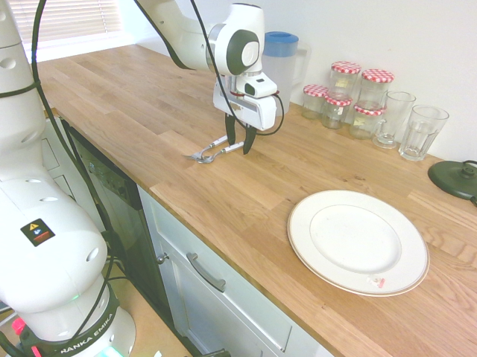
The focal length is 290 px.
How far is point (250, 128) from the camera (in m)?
0.728
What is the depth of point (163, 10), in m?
0.498
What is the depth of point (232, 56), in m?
0.547
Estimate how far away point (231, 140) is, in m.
0.822
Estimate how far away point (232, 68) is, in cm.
56.4
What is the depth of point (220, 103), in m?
0.775
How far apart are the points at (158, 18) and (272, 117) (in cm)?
31.2
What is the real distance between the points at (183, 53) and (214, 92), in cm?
19.8
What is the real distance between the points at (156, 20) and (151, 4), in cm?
6.5
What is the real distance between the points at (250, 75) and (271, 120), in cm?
11.2
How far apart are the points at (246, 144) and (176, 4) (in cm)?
35.2
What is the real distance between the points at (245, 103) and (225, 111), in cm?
8.6
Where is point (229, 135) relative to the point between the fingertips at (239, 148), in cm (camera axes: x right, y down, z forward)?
-2.9, -3.5, -0.2
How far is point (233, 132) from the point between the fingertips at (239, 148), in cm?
4.9
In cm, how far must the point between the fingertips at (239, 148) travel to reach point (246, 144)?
5.0
